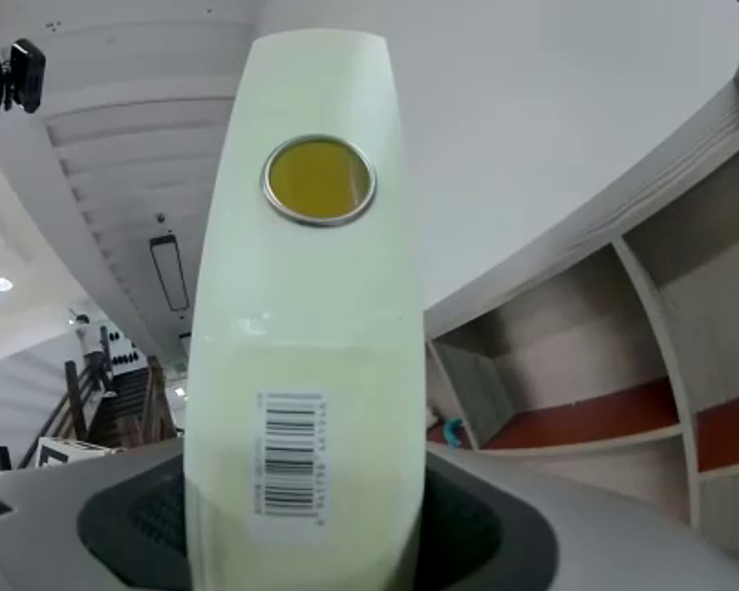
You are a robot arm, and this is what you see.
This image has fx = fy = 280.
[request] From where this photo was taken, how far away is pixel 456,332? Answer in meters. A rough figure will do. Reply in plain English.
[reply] From where the picture was taken, pixel 456,332 is about 0.52 meters away.
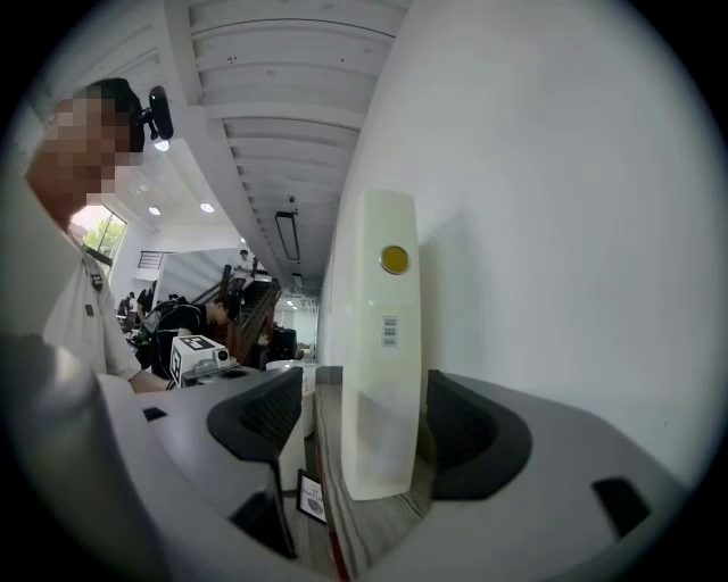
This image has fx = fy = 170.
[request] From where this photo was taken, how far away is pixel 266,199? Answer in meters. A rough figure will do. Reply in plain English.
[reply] From where the picture was taken, pixel 266,199 is about 1.93 meters away.
